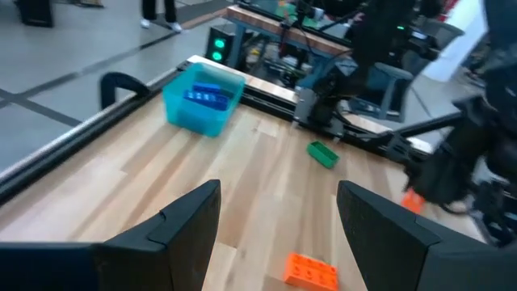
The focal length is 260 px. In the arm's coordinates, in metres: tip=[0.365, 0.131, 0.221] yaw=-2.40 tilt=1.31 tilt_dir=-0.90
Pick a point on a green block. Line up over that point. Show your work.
Green block: pixel (318, 150)
Spot straight below the gripper: below the image
Gap right in the image ≈ 0.169 m
Gap up in the image ≈ 0.362 m
Image right, in the arm's axes = (cos(yaw), sin(yaw)) = (cos(-2.40), sin(-2.40)) = (-0.737, -0.675)
Image up, in the arm's axes = (-sin(yaw), cos(yaw)) = (0.675, -0.737)
Move = gap right × image right + gap up × image up = 0.169 × (-0.737, -0.675) + 0.362 × (0.675, -0.737) = (0.120, -0.381) m
New position = tip + move = (0.365, 0.131) + (0.120, -0.381) = (0.485, -0.250) m
Length of the move = √(0.120² + (-0.381)²) = 0.399 m
Lined up to begin with (within 0.02 m)? 0.399 ≥ 0.02, so no
